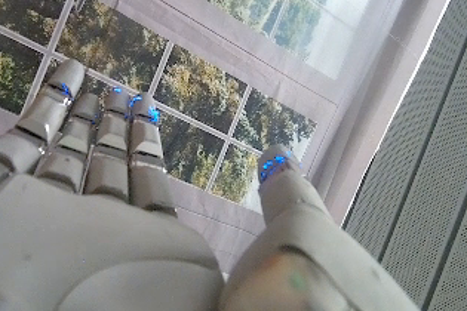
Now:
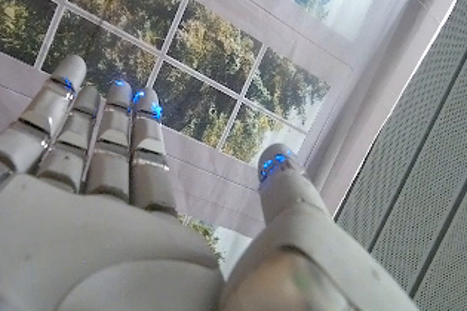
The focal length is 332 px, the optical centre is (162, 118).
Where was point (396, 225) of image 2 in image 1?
[395, 258]
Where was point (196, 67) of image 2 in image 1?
[182, 110]
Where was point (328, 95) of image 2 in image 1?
[315, 132]
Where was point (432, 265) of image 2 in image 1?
[433, 300]
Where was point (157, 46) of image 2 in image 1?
[143, 91]
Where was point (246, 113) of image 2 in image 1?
[234, 153]
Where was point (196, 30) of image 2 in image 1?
[181, 74]
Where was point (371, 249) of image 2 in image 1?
hidden
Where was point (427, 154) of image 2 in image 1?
[417, 190]
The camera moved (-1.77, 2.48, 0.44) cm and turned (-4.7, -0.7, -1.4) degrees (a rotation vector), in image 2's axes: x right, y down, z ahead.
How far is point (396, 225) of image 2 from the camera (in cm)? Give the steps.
Same point in image 1: (395, 258)
Lens distortion: small, but non-square pixels can throw off triangulation
Estimated depth: about 128.9 cm
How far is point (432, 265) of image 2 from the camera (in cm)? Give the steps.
Same point in image 1: (433, 300)
Lens distortion: small, but non-square pixels can throw off triangulation
Estimated depth: about 115.0 cm
